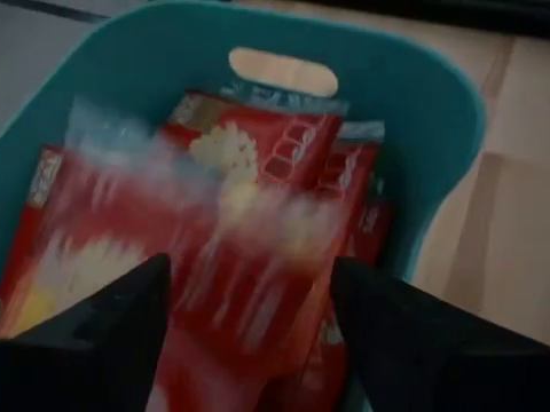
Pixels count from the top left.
Please estimate how far the basket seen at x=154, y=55 lies ahead of the gripper tips along its pointing axis. Answer: About 4.6in.
In this picture, how far from the camera is the red popcorn bag seen at x=262, y=144? Answer: About 6.8in.
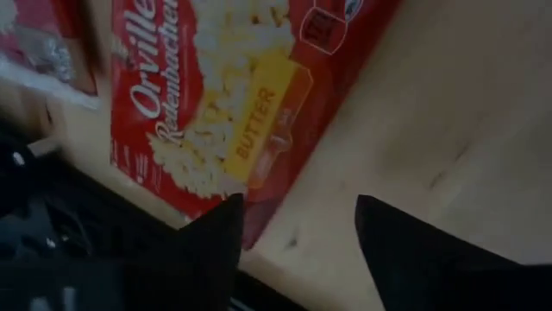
Please estimate how far the popcorn bag seen at x=43, y=59 lies ahead of the gripper tips along its pointing axis. Answer: About 3.0in.
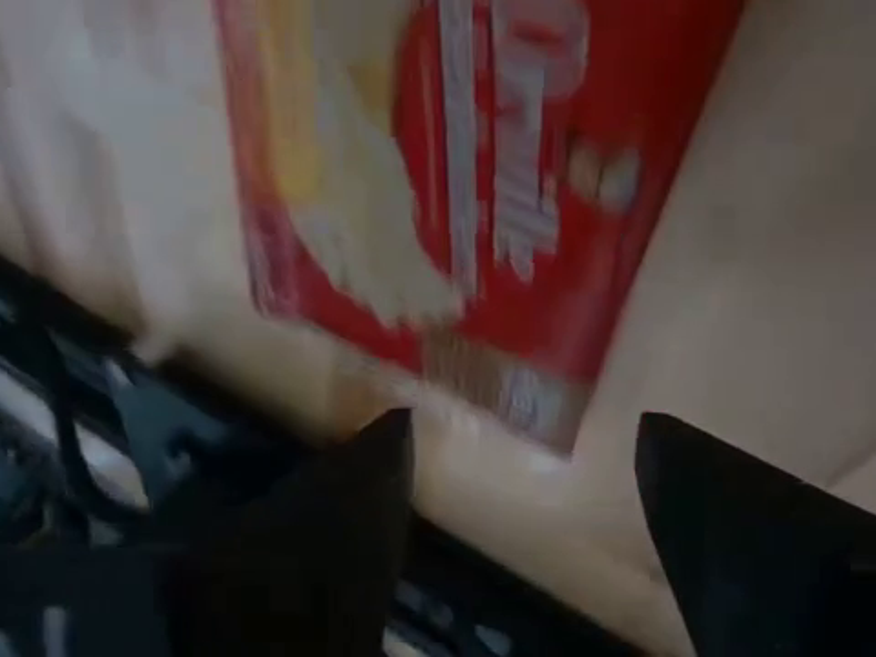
Please estimate how far the popcorn bag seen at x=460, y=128 lies ahead of the gripper tips along its pointing axis. Answer: About 0.9in.
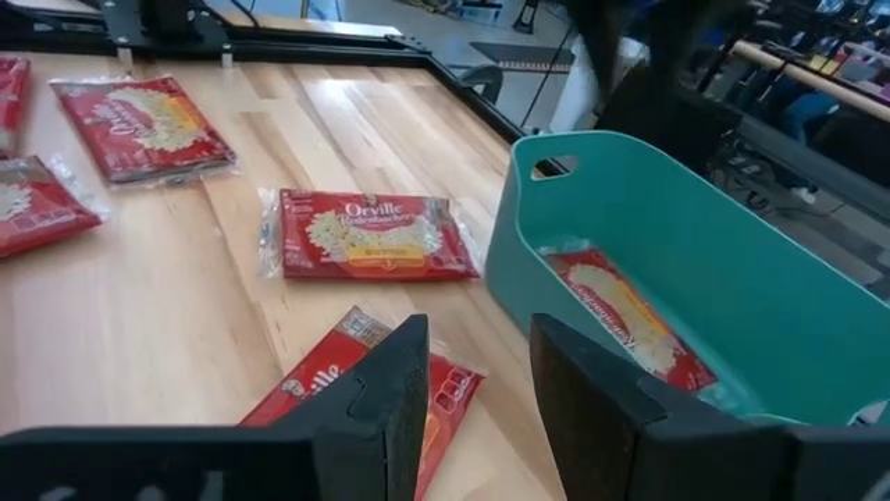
Please estimate how far the red popcorn bag seen at x=153, y=139 lies ahead of the gripper tips along its pointing axis. Answer: About 12.1in.
